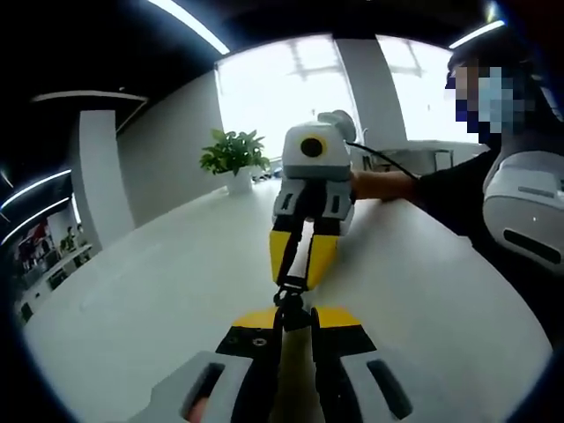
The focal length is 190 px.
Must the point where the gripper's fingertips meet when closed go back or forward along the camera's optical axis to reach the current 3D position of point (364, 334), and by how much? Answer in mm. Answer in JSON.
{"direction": "back", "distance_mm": 53}

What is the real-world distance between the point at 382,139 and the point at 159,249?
7.941 feet

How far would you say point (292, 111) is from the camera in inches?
84.02

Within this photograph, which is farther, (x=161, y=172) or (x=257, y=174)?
(x=161, y=172)

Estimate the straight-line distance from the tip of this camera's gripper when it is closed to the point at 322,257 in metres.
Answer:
0.045

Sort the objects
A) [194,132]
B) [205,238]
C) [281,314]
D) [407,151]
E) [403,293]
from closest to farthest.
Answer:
[281,314] → [403,293] → [205,238] → [407,151] → [194,132]

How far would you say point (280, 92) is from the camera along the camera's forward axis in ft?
6.727

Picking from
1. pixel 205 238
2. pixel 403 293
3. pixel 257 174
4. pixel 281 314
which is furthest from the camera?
pixel 257 174

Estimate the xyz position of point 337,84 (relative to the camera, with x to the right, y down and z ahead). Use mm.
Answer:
(626, -1824, 1927)

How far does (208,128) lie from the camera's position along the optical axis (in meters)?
2.191

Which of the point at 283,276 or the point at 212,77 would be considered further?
the point at 212,77

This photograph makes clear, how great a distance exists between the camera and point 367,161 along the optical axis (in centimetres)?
199.2

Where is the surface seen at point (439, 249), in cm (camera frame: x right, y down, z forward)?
(16.8, 3.1, 15.9)

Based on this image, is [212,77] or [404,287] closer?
[404,287]

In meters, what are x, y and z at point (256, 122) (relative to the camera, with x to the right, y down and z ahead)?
(-0.440, -1.319, 2.222)

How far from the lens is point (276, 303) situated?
139 millimetres

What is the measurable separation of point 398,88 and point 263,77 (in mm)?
1830

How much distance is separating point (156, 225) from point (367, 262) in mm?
833

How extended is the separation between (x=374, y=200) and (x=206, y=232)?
38.6 cm

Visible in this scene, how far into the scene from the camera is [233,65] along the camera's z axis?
1.919m

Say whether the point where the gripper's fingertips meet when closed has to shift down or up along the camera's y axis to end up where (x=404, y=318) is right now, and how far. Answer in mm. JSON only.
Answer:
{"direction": "down", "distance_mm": 20}

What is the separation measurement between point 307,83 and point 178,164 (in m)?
2.166

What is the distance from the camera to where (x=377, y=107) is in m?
1.824

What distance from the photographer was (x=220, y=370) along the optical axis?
51 mm

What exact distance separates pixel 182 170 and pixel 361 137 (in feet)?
8.253

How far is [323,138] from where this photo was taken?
0.174m

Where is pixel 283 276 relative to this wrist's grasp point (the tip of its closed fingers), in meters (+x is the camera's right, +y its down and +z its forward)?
(-0.003, -0.005, 0.028)
